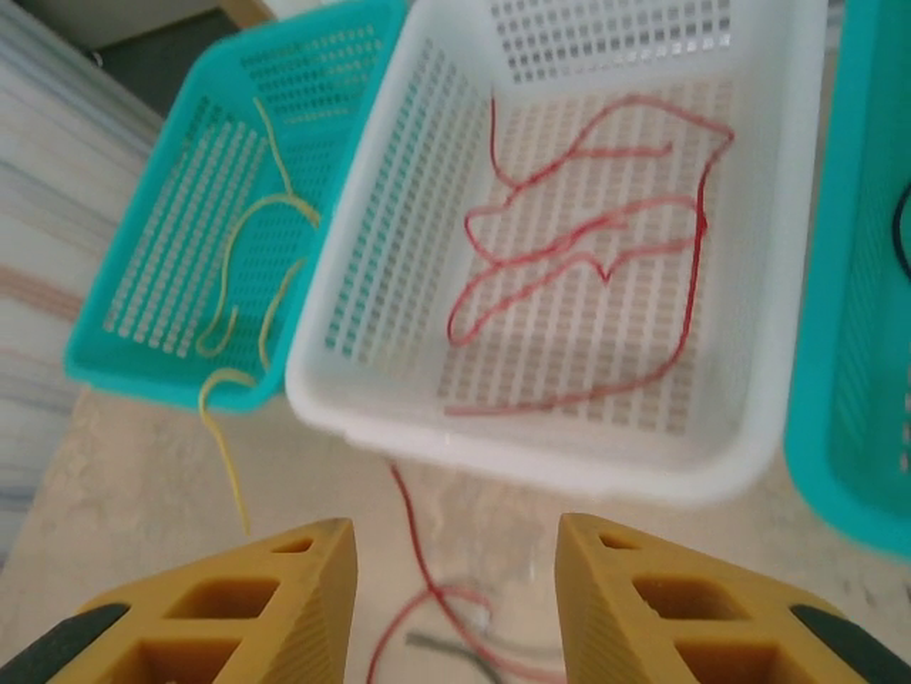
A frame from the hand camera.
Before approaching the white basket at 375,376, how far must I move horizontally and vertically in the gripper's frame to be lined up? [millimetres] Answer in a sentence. The alignment correction needed for the white basket at 375,376 in the gripper's own frame is 56 millimetres left and 121 millimetres down.
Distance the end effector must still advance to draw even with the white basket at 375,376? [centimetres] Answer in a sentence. The remaining forward travel before the fingers are even with the white basket at 375,376 is 25.8 centimetres.
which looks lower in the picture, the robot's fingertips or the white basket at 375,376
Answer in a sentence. In the picture, the robot's fingertips appear lower than the white basket at 375,376.
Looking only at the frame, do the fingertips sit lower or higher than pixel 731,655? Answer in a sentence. In the frame, the fingertips appear higher than pixel 731,655.
